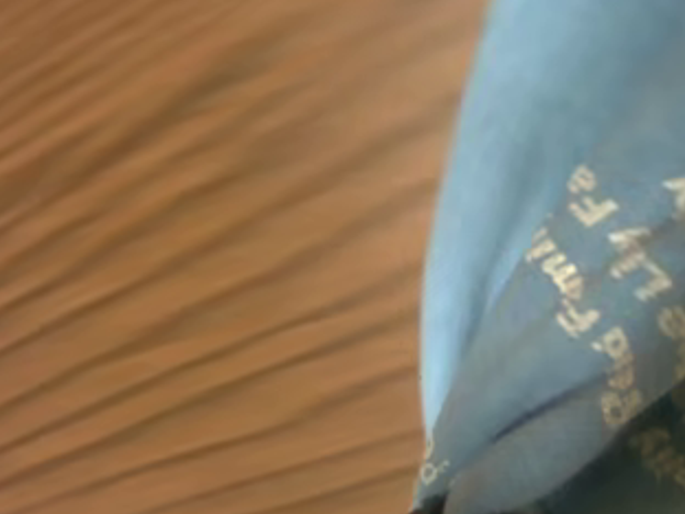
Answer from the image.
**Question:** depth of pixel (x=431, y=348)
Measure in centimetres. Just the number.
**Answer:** 13.2

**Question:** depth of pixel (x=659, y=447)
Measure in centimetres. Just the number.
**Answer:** 10.6

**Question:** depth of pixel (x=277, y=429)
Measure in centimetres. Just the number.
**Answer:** 15.8

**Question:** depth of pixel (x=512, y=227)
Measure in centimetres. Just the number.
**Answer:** 11.5

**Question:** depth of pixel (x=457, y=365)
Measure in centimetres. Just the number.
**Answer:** 12.2

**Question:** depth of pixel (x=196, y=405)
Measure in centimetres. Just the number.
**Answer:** 16.6

